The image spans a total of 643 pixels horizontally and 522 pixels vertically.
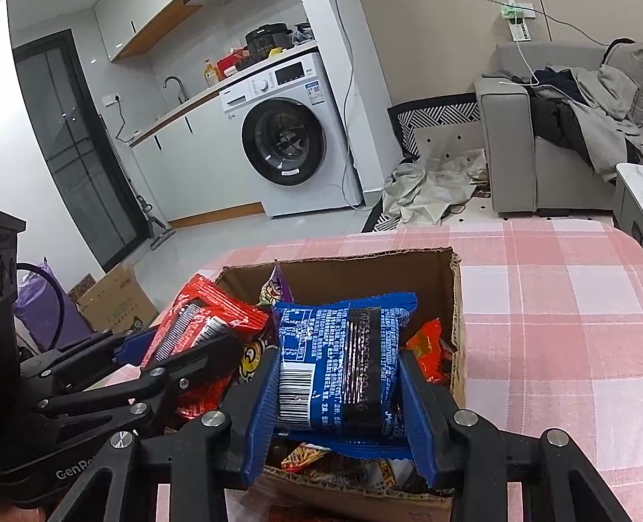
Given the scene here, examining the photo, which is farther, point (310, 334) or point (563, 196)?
point (563, 196)

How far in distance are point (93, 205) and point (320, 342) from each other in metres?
2.81

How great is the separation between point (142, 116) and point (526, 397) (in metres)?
3.08

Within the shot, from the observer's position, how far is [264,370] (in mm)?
101

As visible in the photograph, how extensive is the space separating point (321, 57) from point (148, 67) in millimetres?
1976

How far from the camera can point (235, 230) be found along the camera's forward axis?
7.100 feet

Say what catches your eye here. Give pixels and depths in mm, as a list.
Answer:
- box (458,337): 145 mm
- blue snack packet (339,363): 112 mm
- red packet (204,321): 167 mm

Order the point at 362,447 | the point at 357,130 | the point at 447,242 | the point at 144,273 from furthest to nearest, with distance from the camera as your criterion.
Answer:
the point at 144,273 > the point at 357,130 > the point at 447,242 > the point at 362,447

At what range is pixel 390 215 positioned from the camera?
1618 millimetres

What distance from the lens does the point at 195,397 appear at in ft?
0.44

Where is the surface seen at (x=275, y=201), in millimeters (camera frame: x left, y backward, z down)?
(300, -2021, -386)

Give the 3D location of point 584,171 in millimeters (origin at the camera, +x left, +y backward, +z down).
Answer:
(-1040, -910, -382)

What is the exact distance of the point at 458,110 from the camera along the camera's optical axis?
5.485 feet

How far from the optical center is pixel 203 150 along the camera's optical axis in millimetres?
2019

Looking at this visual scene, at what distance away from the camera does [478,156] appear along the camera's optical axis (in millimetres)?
1673

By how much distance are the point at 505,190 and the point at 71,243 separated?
2.25 m

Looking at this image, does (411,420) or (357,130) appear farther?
(357,130)

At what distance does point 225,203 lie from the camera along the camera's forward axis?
224.0 cm
